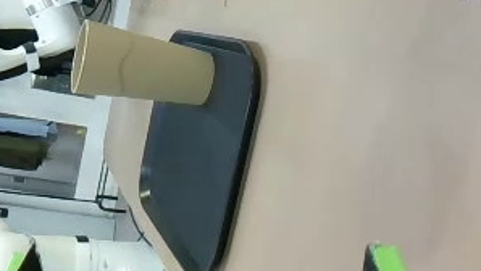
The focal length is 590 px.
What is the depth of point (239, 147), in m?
0.565
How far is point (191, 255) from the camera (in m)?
0.653
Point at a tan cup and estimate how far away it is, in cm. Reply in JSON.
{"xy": [118, 63], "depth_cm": 64.1}
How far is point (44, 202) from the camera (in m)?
4.517
